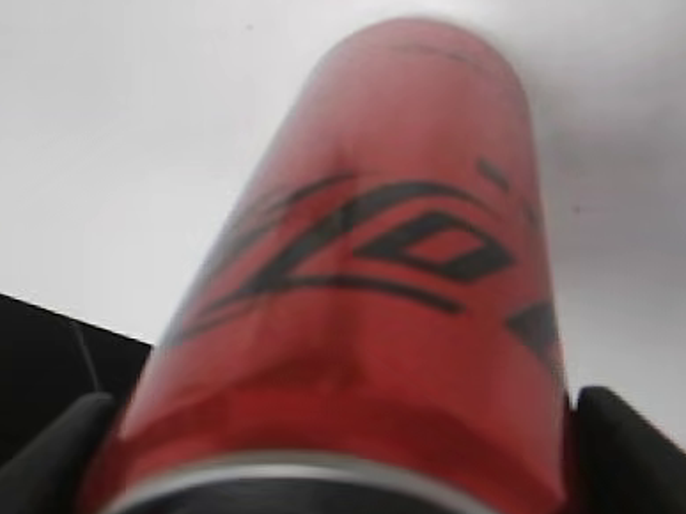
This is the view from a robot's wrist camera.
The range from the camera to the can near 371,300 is 10 centimetres.
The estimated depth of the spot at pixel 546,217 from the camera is 22 centimetres.
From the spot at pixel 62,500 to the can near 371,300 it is 4 centimetres.
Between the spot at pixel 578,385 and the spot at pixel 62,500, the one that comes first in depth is the spot at pixel 62,500.
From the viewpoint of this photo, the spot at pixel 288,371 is 9 centimetres away.
